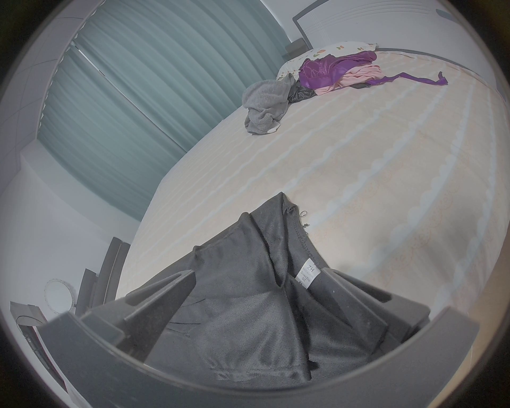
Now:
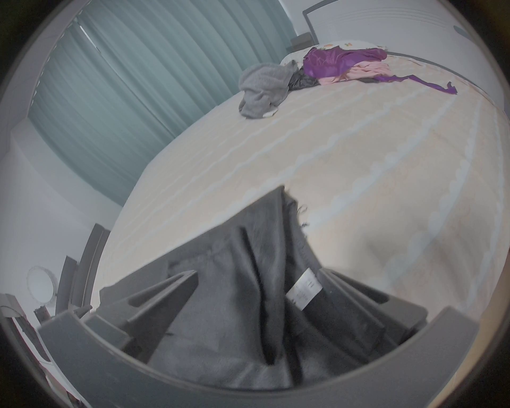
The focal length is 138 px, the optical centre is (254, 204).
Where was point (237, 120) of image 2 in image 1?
[244, 136]
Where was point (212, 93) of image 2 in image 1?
[217, 107]
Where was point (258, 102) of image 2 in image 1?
[262, 120]
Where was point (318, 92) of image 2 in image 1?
[315, 104]
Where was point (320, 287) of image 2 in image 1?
[319, 271]
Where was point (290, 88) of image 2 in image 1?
[289, 101]
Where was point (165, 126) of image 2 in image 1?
[175, 142]
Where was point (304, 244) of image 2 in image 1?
[306, 239]
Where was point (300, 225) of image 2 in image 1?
[302, 226]
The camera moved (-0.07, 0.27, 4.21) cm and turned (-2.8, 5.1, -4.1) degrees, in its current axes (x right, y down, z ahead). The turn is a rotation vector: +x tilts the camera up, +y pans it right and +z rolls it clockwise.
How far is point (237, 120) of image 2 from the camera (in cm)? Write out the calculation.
Same point in image 1: (244, 136)
Lens distortion: too large to triangulate
Depth ≈ 39.9 cm
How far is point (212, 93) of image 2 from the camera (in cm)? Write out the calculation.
Same point in image 1: (217, 107)
Lens distortion: too large to triangulate
Depth ≈ 107.0 cm
